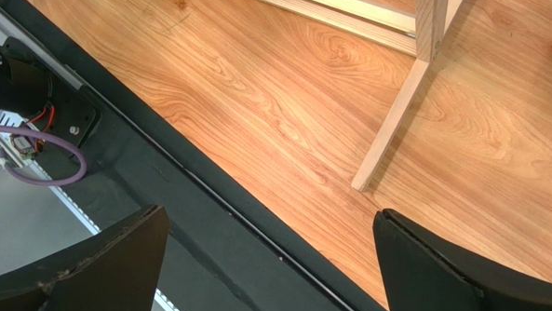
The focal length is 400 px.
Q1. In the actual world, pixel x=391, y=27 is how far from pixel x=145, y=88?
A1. approximately 0.277 m

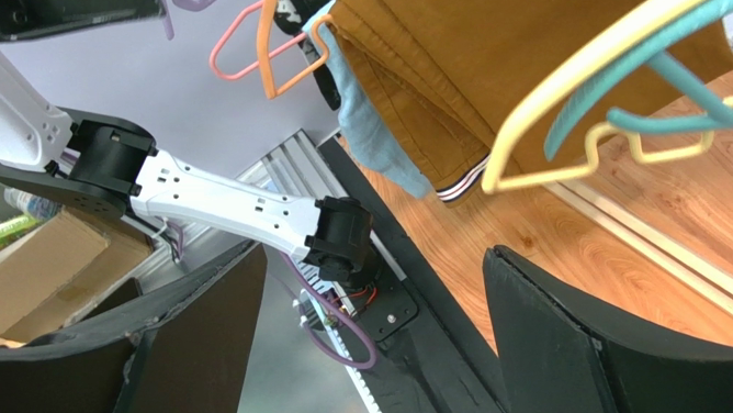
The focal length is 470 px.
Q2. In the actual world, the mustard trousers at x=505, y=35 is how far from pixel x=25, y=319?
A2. approximately 0.848 m

